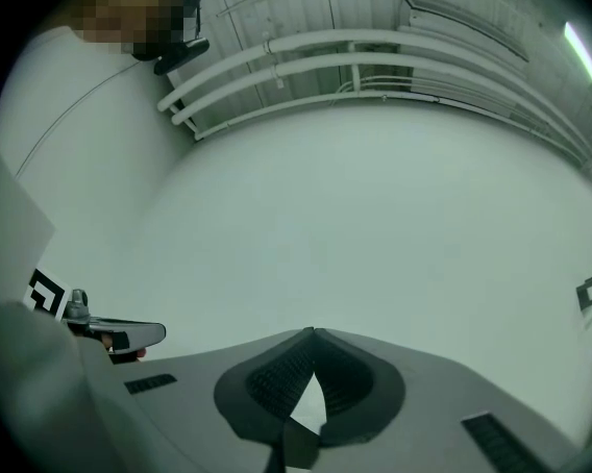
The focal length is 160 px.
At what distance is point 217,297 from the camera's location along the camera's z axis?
383 mm

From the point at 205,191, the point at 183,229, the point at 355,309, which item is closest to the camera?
the point at 355,309

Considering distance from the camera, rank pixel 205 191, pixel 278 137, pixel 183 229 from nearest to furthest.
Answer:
pixel 183 229 < pixel 205 191 < pixel 278 137

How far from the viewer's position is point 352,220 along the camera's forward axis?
401 millimetres

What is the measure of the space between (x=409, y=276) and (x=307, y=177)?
0.447 m

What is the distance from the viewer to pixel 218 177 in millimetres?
747

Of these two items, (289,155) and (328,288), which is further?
(289,155)

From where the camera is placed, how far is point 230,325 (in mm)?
332

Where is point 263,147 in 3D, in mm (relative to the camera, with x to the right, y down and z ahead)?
(-183, -484, 801)

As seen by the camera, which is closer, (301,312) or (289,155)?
(301,312)

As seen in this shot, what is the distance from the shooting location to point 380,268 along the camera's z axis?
0.312 m

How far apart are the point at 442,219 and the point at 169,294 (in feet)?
2.860

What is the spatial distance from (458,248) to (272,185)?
0.611 metres

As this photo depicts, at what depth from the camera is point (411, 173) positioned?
0.445 metres

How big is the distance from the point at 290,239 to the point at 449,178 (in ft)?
1.951

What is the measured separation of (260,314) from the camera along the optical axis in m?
0.330

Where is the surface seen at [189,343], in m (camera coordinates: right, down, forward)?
(-0.296, 0.279, 0.330)

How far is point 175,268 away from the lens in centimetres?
49.2

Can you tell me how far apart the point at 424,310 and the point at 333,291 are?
0.200 m

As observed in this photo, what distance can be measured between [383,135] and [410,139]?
0.429 feet

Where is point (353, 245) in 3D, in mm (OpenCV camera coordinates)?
(139, 20, 360)

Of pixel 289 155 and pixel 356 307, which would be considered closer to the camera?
pixel 356 307

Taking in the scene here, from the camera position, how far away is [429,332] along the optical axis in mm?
209
